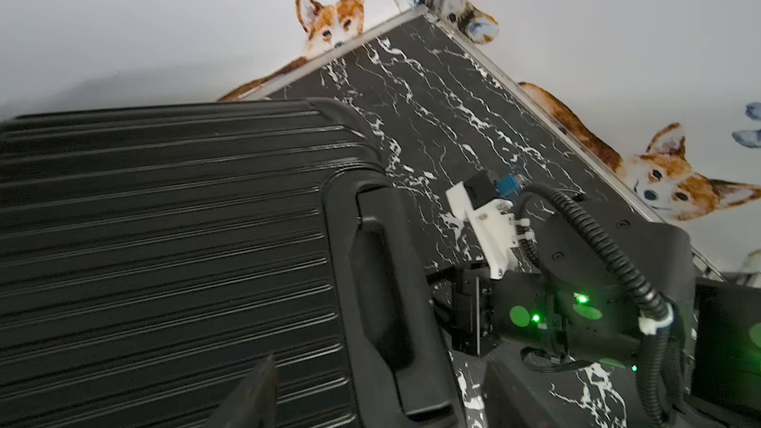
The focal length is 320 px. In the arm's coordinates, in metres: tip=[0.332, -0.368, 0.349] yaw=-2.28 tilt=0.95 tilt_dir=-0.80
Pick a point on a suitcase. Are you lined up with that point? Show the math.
Suitcase: pixel (129, 263)
Spot straight below the gripper: (359, 376)
Error right in the image ≈ -0.161 m
Error up in the image ≈ 0.066 m
Image right, in the arm's axes = (cos(yaw), sin(yaw)) = (cos(-2.28), sin(-2.28)) = (-0.651, -0.759)
Image up, in the arm's axes = (-sin(yaw), cos(yaw)) = (0.759, -0.651)
Move = error right · image right + error up · image up = -0.161 · (-0.651, -0.759) + 0.066 · (0.759, -0.651) = (0.155, 0.079) m
Goal = tip + move = (0.332, -0.368) + (0.155, 0.079) = (0.487, -0.289) m
Length of the move = √(0.155² + 0.079²) = 0.174 m
Lined up (within 0.02 m)? 0.174 ≥ 0.02, so no
